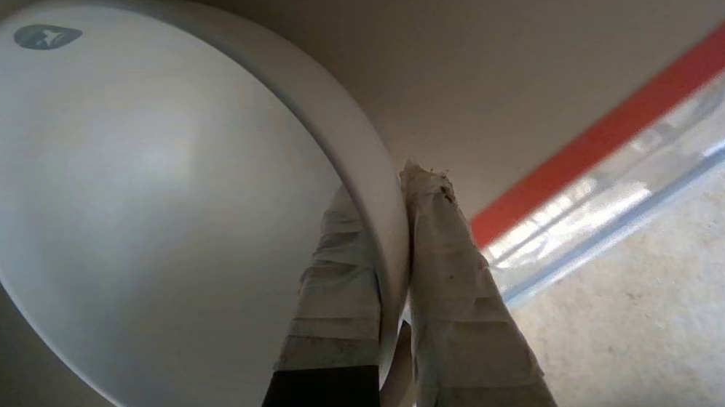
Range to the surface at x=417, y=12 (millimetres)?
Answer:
about 134 millimetres
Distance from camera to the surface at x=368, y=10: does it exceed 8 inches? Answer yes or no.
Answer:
no
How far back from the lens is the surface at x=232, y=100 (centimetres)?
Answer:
about 15.5 centimetres
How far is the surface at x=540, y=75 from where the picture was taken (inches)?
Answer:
about 4.9 inches
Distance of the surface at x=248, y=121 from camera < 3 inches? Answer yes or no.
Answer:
no
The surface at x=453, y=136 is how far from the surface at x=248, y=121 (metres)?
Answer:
about 0.068 metres
